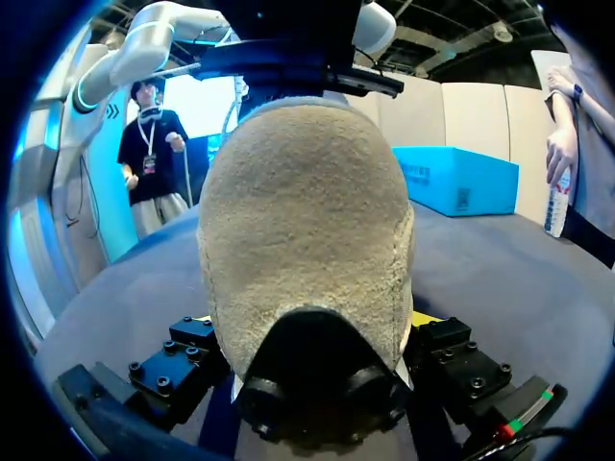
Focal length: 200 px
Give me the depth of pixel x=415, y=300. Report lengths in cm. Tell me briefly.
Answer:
The camera sees pixel x=415, y=300 at a depth of 14.9 cm.
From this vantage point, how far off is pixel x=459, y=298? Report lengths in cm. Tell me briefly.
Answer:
The estimated depth of pixel x=459, y=298 from the camera is 14.0 cm.
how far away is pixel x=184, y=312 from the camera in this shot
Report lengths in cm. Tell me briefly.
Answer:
From the viewpoint of this photo, pixel x=184, y=312 is 13.7 cm away.
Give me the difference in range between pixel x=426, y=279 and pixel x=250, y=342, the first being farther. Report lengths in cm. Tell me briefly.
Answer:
Measured from the camera, pixel x=426, y=279 sits behind pixel x=250, y=342 by 11.8 cm.
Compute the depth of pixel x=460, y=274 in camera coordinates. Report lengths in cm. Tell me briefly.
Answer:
From the viewpoint of this photo, pixel x=460, y=274 is 17.2 cm away.
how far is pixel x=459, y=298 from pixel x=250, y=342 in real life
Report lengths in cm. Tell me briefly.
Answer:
Measured in 3D, the distance from pixel x=250, y=342 to pixel x=459, y=298 is 16.9 cm.
